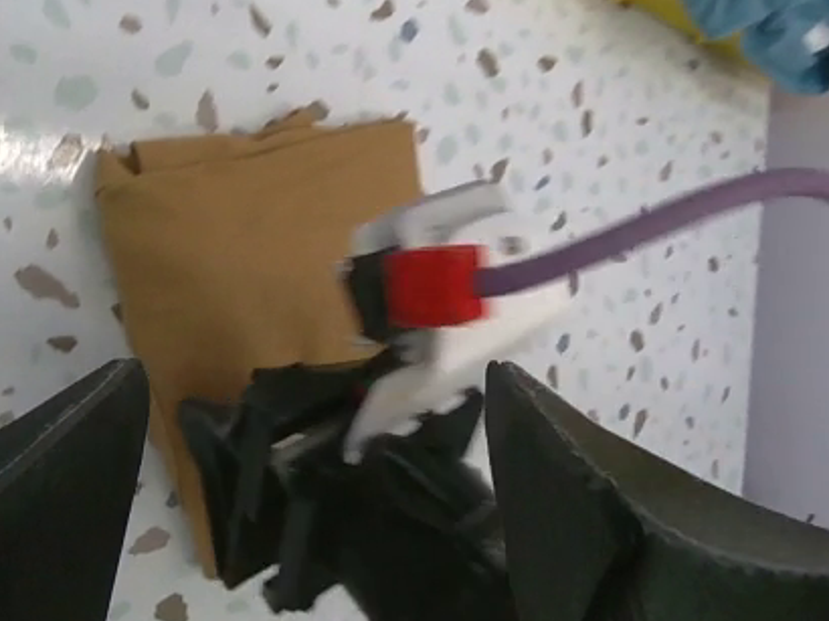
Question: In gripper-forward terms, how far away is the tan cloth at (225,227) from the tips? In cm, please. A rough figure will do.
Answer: 19cm

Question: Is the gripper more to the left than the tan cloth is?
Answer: no

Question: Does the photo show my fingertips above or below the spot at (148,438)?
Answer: above

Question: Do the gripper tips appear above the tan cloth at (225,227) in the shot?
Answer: no

